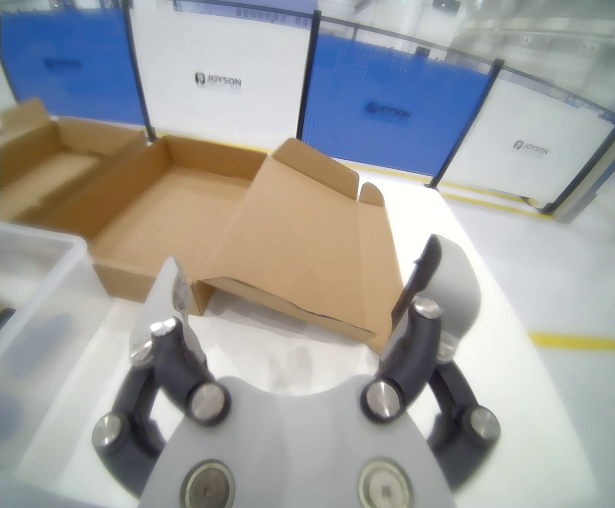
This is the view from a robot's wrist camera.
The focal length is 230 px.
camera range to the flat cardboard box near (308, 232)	0.355 m
